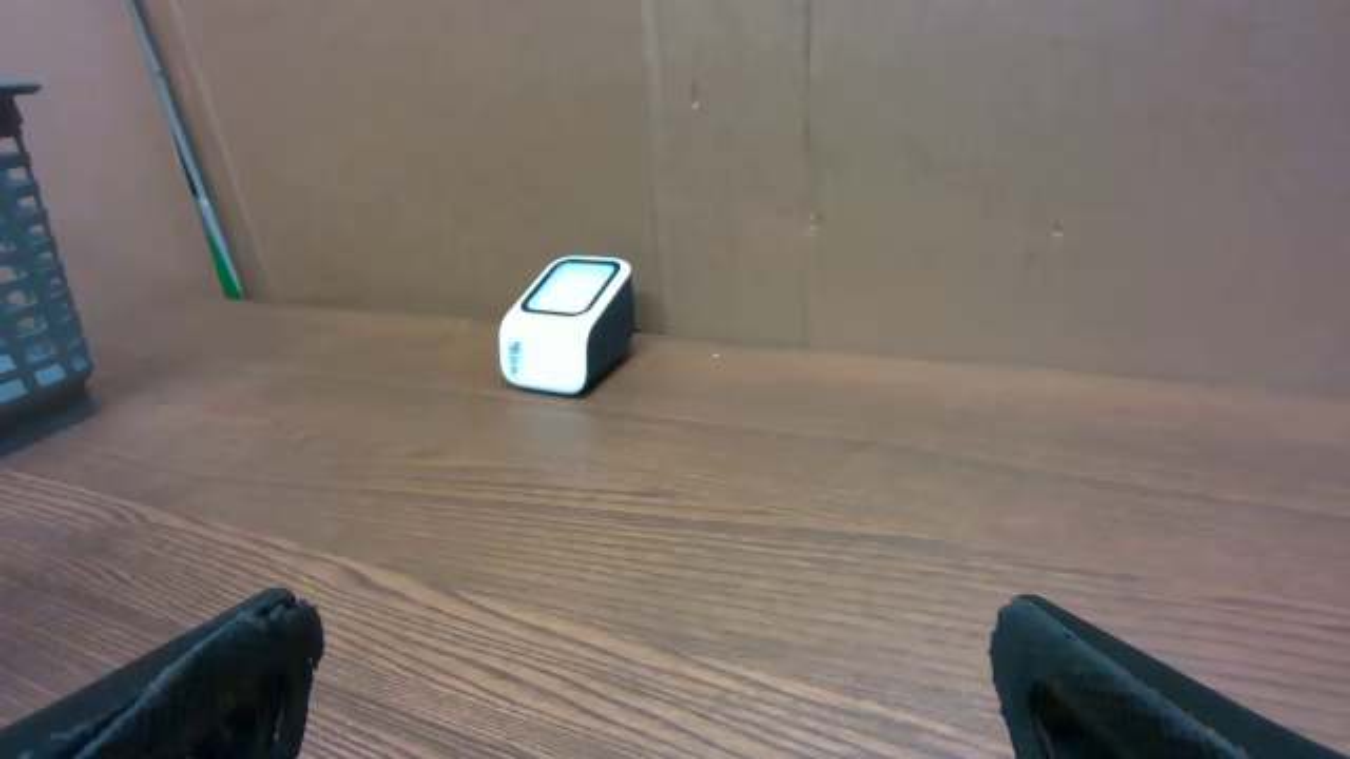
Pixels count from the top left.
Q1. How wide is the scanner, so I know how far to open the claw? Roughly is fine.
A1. 12 cm.

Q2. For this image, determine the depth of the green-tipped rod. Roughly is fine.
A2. 96 cm.

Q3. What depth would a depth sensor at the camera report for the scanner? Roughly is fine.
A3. 57 cm.

